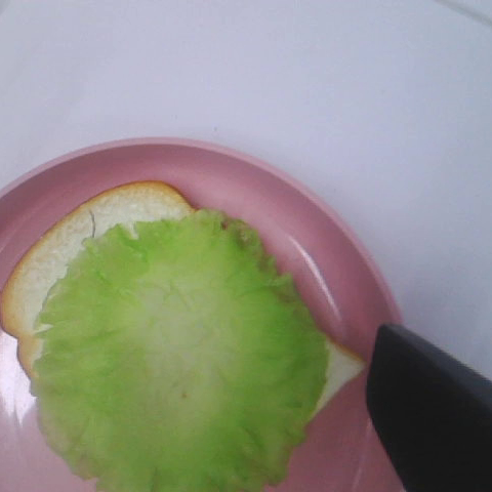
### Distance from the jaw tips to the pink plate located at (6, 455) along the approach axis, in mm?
approx. 70 mm

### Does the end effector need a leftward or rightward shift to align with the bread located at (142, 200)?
left

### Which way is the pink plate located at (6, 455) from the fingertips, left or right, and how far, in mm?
71 mm left

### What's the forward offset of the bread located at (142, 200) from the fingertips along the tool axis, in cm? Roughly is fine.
approx. 11 cm

